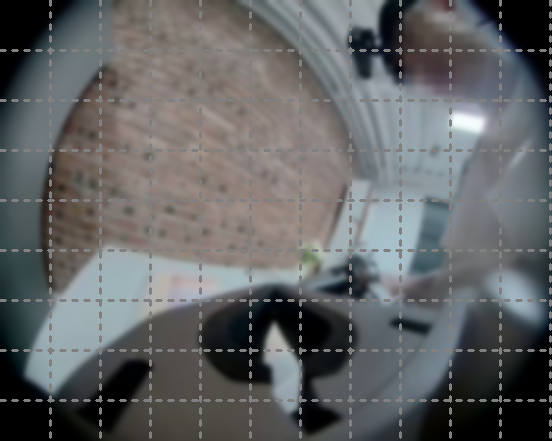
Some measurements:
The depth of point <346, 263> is 22.0 cm.
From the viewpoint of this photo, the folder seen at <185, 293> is 35.8 cm away.
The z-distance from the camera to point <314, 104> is 87.2 cm.
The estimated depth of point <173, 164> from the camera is 44.4 cm.
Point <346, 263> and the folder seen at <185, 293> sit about 48.5 cm from each other.
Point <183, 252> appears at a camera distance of 55.0 cm.
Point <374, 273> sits 18.2 cm from the camera.
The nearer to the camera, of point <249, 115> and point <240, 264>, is point <249, 115>.
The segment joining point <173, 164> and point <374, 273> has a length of 72.9 cm.
